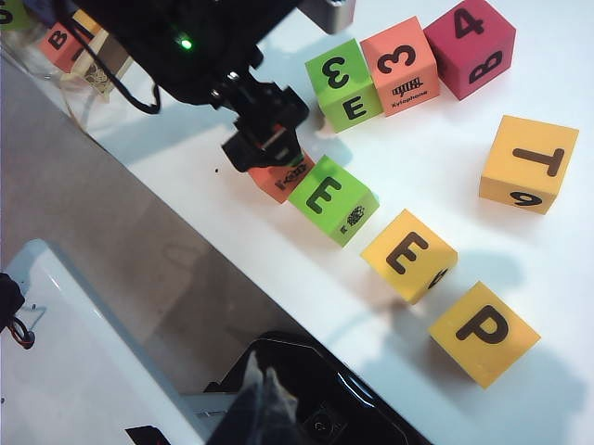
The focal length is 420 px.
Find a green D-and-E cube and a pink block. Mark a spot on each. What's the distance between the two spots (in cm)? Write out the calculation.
Green D-and-E cube: at (330, 197), depth ≈ 34.1 cm
Pink block: at (399, 56), depth ≈ 35.1 cm
Difference in the image plane ≈ 13.0 cm
Depth difference = 35.1 - 34.1 = 1.0 cm
Distance = sqrt(difference in the image plane^2 + depth difference^2) = sqrt(13.0^2 + 1.0^2) = 13.0 cm
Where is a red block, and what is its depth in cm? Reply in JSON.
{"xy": [471, 39], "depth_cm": 33.3}
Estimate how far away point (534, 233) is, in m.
0.33
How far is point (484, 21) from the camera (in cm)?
33.2
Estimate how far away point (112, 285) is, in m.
1.43
